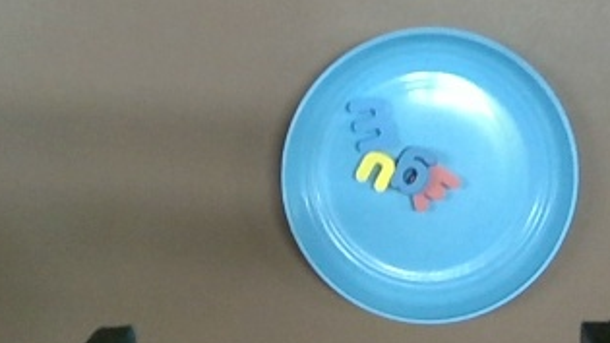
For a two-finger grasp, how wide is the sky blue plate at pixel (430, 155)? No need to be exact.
around 20cm

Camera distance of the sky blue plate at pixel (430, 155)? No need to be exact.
around 52cm

